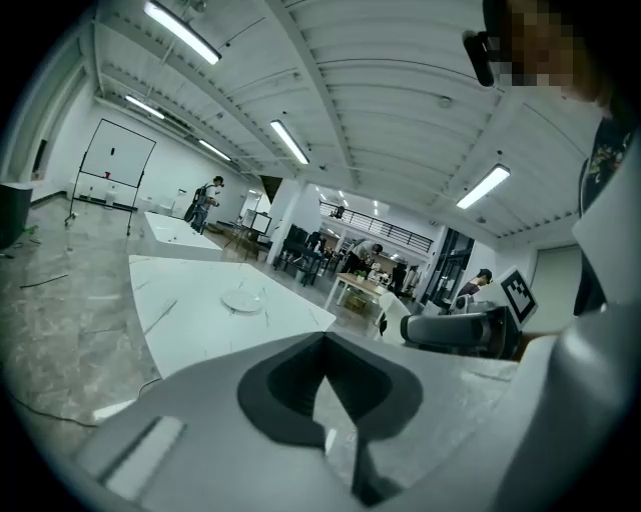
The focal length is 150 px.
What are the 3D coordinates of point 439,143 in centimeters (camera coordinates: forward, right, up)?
(144.0, 157.4, 152.9)

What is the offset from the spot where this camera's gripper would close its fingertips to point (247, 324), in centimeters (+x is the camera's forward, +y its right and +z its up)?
(32.3, -24.6, -16.5)

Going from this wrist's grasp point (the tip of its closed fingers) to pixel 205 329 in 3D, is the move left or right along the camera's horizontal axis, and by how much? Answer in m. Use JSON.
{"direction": "left", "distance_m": 0.316}

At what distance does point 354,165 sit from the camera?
295.0 centimetres

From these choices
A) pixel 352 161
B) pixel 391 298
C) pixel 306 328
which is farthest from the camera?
pixel 352 161

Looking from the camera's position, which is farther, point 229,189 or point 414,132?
point 229,189

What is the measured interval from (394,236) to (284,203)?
160.39 inches

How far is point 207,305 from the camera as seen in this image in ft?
1.351

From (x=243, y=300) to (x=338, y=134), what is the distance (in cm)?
260.0

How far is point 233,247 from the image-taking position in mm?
4238

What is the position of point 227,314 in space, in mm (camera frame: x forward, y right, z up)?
(429, -306, -189)

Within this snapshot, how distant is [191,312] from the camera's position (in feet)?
1.121

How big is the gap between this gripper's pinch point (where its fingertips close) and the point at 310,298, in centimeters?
307.5

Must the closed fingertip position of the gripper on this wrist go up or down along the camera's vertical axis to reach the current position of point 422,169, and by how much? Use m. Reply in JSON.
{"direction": "up", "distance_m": 1.574}

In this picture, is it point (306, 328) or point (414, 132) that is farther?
point (414, 132)

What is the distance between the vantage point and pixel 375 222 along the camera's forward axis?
5446mm

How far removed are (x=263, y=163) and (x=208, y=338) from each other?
566.1 centimetres

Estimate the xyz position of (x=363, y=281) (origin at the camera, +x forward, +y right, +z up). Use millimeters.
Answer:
(2548, 710, -432)

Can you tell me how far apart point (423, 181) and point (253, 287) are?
10.767 ft

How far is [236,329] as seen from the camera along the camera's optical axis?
0.386m

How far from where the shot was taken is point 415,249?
519.1 centimetres

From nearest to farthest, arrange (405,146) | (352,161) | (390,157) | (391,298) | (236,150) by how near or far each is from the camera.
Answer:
(391,298) → (405,146) → (390,157) → (352,161) → (236,150)

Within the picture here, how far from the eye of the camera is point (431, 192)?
103.52 inches

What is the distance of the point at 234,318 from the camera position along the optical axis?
428mm

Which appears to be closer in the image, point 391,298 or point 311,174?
point 391,298

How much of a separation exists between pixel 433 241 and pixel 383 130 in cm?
480.3

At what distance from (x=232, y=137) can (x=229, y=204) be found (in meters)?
2.439
